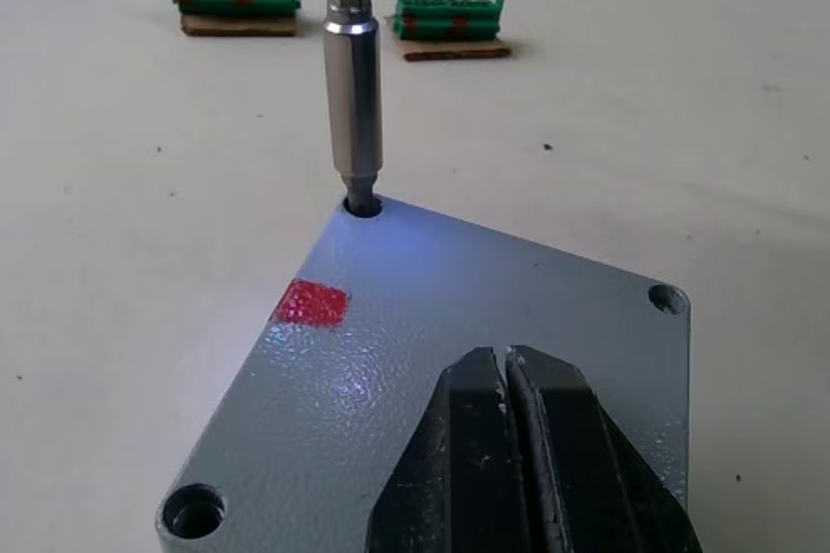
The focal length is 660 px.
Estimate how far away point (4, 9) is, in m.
0.244
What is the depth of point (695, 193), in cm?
24.5
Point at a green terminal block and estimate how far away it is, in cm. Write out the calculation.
Pixel: (433, 20)
Edges: (394, 20), (498, 17)
Span in pixels = √((498 - 394)² + (20 - 17)²) = 104 px
Real span ≈ 4.5 cm
Distance = focal length × real span / span in pixels = 660 × 4.5 / 104 = 28.6 cm
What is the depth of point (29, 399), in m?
0.149
